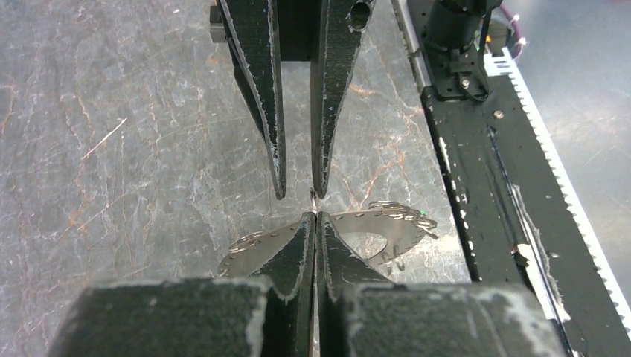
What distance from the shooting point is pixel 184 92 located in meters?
0.41

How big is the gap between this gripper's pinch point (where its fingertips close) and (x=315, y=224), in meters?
0.02

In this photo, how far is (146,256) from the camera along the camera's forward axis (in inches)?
12.70

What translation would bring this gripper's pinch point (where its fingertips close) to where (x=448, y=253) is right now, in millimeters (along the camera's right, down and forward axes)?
(128, 55, 169)

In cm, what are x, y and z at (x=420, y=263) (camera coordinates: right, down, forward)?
(9.7, 8.2, 31.4)

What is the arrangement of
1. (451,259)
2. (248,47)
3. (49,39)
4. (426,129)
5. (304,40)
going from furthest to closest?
(49,39) → (426,129) → (451,259) → (304,40) → (248,47)

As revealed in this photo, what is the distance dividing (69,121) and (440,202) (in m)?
0.46

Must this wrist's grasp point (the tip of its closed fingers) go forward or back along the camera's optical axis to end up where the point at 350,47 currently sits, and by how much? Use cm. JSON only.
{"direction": "back", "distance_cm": 2.5}

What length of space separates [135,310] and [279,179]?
115 millimetres

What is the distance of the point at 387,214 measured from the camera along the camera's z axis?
0.33 metres

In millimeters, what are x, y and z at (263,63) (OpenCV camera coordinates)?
(-22, -44, 123)

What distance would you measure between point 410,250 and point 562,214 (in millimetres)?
165

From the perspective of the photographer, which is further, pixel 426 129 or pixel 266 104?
pixel 426 129

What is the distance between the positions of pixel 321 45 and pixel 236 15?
0.03 m

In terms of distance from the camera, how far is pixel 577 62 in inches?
16.51

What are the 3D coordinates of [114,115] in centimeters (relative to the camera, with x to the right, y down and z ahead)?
(-25.8, -8.0, 40.0)

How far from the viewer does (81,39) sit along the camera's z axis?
461mm

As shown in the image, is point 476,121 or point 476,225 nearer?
point 476,225

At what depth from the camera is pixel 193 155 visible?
372 mm

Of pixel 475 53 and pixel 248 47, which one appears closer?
pixel 248 47

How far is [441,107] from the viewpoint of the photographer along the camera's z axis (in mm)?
393

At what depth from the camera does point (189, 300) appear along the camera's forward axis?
32mm

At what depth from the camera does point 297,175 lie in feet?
1.18

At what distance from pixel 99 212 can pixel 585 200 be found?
519 millimetres

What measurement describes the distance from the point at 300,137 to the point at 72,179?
0.866 ft

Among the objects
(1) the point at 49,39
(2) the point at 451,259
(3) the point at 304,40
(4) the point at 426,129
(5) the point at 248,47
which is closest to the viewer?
(5) the point at 248,47

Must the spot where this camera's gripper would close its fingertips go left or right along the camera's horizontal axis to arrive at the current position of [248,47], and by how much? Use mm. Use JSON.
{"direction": "left", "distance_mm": 25}
